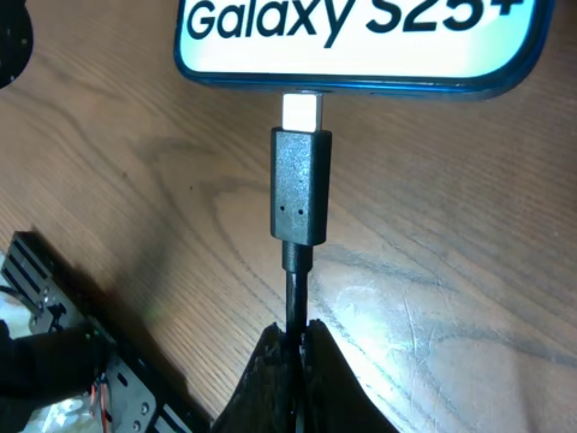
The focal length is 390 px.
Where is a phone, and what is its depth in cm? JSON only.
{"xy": [423, 48], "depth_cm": 6.2}
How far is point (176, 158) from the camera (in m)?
0.372
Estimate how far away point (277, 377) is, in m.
0.068
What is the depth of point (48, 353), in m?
0.326
